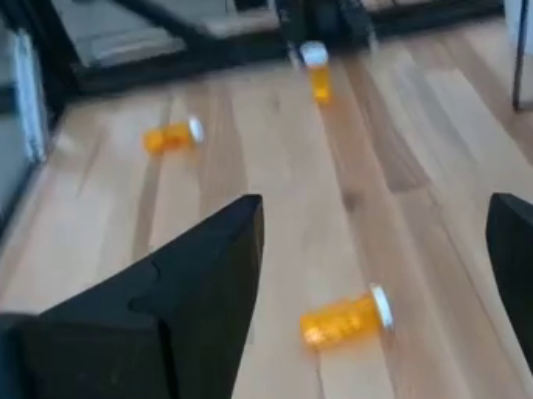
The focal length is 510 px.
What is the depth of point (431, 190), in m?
0.459
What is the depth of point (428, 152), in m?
0.501
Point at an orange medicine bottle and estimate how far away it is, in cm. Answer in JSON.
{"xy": [347, 320], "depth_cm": 35.2}
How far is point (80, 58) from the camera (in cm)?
69.1
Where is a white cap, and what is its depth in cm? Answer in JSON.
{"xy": [384, 312], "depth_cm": 34.5}
